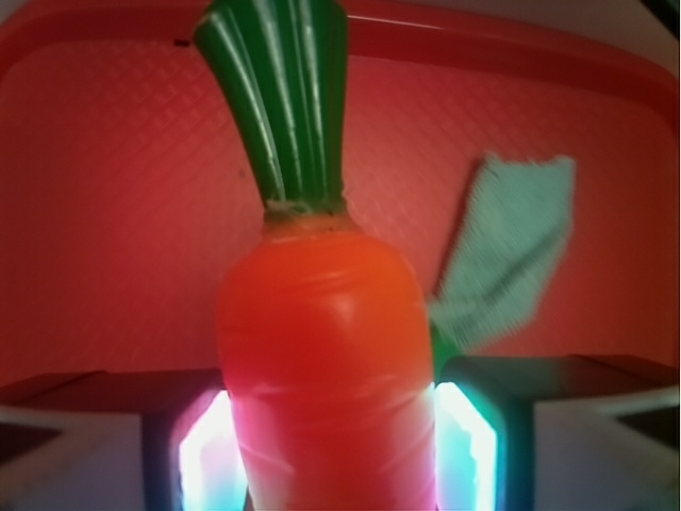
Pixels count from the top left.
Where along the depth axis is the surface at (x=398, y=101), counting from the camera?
approximately 0.165 m
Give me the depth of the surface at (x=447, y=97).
approximately 0.167 m
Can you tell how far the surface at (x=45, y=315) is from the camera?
approximately 0.156 m
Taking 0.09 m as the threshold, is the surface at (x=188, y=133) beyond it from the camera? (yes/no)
yes
